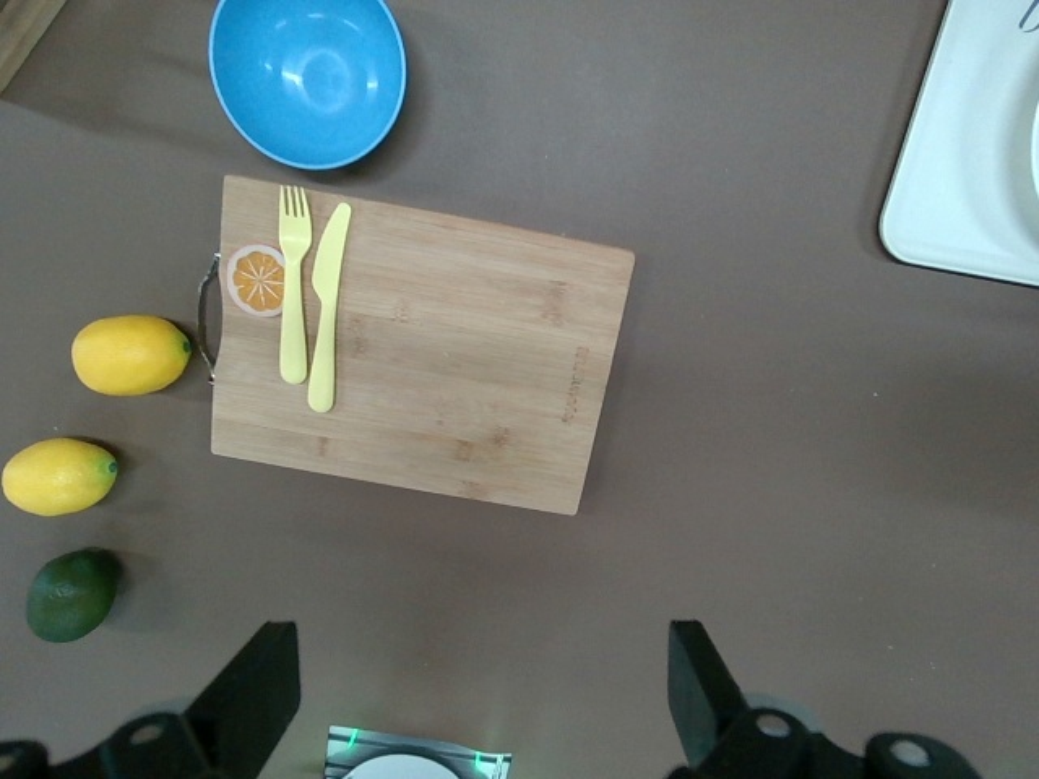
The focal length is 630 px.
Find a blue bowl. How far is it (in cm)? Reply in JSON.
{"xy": [309, 73], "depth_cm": 47.0}
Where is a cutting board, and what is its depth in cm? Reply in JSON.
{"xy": [478, 328], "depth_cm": 51.9}
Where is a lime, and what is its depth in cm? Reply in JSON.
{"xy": [73, 588], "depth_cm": 54.4}
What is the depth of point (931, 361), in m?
0.542
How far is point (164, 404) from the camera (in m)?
0.551
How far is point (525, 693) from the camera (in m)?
0.636
